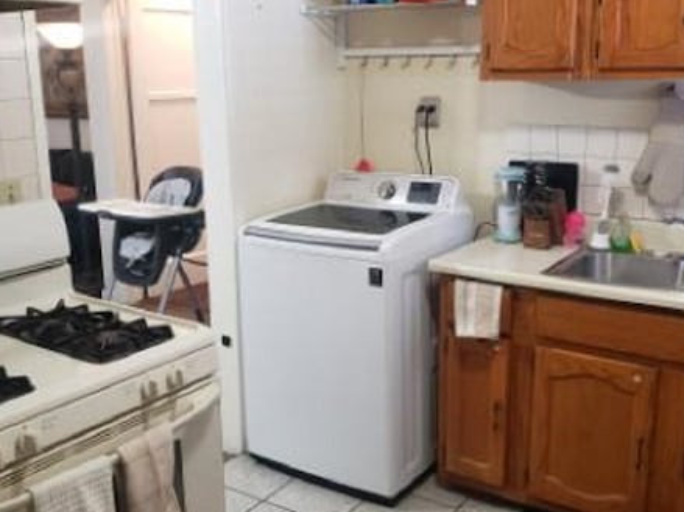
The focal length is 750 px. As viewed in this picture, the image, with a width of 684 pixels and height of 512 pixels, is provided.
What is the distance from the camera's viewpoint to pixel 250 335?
2750mm

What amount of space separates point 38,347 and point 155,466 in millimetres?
408

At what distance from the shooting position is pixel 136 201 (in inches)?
174

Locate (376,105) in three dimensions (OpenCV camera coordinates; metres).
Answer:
(0.14, -0.63, 3.11)

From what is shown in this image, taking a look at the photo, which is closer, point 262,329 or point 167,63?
point 262,329

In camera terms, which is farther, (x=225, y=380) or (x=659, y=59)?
(x=225, y=380)

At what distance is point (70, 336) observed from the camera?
68.5 inches

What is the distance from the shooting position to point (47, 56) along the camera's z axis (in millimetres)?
4901

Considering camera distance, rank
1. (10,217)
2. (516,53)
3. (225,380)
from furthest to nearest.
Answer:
(225,380)
(516,53)
(10,217)

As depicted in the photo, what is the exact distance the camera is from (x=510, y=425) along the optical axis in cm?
244

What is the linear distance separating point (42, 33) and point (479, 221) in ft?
9.97

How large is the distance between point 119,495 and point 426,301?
1342 mm

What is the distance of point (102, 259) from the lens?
4.51 metres

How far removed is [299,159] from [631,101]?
1247 millimetres

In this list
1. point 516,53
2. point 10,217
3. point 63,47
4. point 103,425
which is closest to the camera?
point 103,425

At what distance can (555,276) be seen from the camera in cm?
226

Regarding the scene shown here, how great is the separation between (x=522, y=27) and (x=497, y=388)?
1156 millimetres

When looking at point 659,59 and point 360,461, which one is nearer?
point 659,59

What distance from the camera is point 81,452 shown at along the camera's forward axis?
4.93 ft

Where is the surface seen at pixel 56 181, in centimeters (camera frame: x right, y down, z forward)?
(-189, -50, 499)

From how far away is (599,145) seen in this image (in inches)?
104

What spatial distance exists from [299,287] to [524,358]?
2.53 ft

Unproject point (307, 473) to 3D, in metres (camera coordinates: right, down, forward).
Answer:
(-0.12, 0.78, 2.74)
